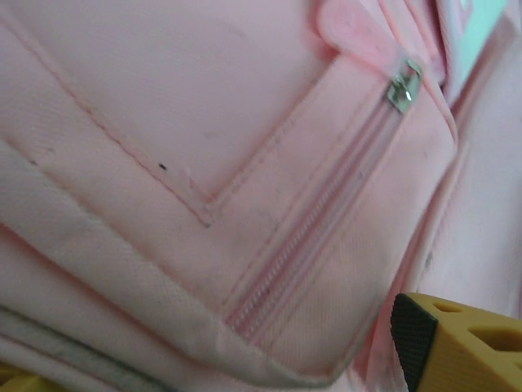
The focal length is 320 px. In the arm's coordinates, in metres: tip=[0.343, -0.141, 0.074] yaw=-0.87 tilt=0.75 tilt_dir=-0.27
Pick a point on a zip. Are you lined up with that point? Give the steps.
Zip: pixel (326, 220)
Going straight down, the gripper lands at: (264, 314)
Gap right in the picture ≈ 0.014 m
Gap up in the picture ≈ 0.027 m
Picture right, in the arm's axes = (cos(yaw), sin(yaw)) = (cos(-0.87), sin(-0.87)) = (0.645, -0.764)
Picture up, in the arm's axes = (-sin(yaw), cos(yaw)) = (0.764, 0.645)
Move = gap right × picture right + gap up × picture up = 0.014 × (0.645, -0.764) + 0.027 × (0.764, 0.645) = (0.030, 0.007) m
Target = tip + move = (0.343, -0.141) + (0.030, 0.007) = (0.373, -0.134) m
Length of the move = √(0.030² + 0.007²) = 0.031 m
Lined up (within 0.02 m)? 0.031 ≥ 0.02, so no
